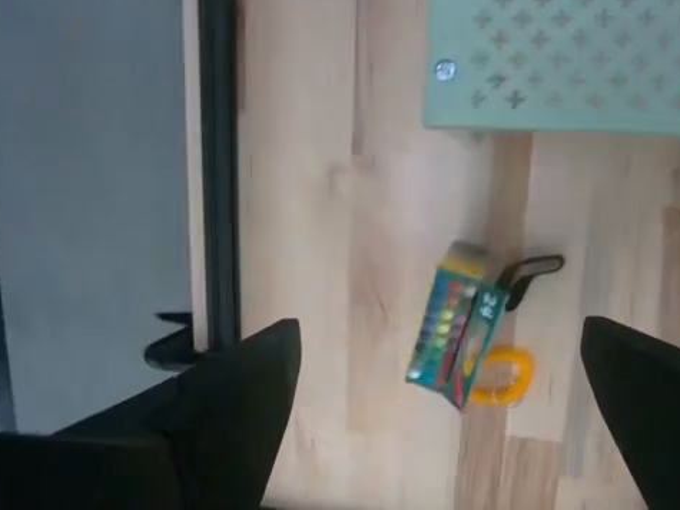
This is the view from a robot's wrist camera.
Which way should I slide the picture under the crop box to centre the black clip located at (531, 268), left or right?
a) right b) left
-> b
Suppose the arm on whichever side of the frame is closer handles the small yellow-green printed box located at (451, 335). Is that the left-side arm?
a) no b) yes
-> a
